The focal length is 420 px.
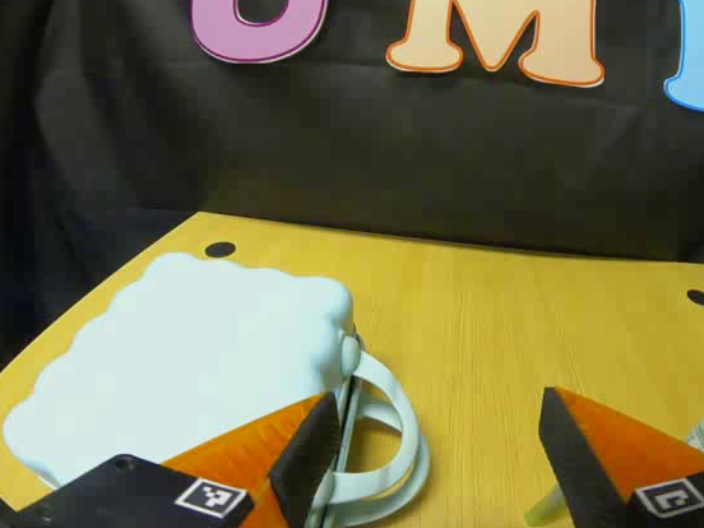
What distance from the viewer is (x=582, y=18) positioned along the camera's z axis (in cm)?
42.7

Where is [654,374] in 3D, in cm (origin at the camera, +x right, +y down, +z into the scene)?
(41.1, 19.3, 44.0)

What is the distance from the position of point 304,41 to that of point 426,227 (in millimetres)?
411

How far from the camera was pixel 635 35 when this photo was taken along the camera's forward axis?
1.370 feet

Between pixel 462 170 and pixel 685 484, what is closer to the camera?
pixel 685 484

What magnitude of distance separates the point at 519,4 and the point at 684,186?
0.464 meters

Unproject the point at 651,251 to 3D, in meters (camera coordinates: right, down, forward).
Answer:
(0.559, -0.014, 0.620)

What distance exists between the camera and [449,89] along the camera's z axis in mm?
545

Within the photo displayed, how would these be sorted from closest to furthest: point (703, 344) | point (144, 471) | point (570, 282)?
1. point (144, 471)
2. point (703, 344)
3. point (570, 282)

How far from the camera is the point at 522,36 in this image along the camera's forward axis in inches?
18.48

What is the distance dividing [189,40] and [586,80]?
2.201 ft

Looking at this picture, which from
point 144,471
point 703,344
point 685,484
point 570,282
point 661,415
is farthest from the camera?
point 570,282

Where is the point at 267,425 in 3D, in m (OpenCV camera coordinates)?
(-0.032, 0.063, 0.131)

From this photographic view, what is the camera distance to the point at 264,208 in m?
0.751

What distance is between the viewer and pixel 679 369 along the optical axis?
437 millimetres

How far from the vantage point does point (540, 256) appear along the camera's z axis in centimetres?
70.5

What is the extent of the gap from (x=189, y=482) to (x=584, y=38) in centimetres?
68.4

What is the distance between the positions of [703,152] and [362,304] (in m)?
0.660

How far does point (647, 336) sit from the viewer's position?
50.8 centimetres

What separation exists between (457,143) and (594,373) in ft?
1.449

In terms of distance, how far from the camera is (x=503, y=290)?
2.068ft

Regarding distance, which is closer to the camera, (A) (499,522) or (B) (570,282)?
(A) (499,522)

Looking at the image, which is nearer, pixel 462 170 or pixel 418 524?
pixel 418 524
